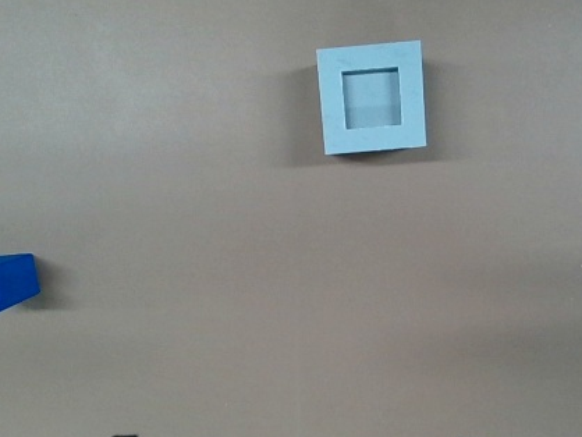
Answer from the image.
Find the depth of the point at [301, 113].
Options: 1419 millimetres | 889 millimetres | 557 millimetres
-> 557 millimetres
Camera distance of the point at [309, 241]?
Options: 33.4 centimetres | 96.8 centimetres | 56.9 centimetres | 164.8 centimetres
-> 56.9 centimetres
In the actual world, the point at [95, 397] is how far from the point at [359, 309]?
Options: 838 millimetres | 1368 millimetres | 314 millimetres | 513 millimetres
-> 314 millimetres
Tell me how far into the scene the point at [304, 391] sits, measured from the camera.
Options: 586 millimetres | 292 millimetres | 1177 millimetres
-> 586 millimetres
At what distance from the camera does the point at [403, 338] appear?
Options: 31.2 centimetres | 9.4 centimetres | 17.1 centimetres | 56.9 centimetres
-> 56.9 centimetres
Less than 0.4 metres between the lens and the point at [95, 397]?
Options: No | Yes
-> No
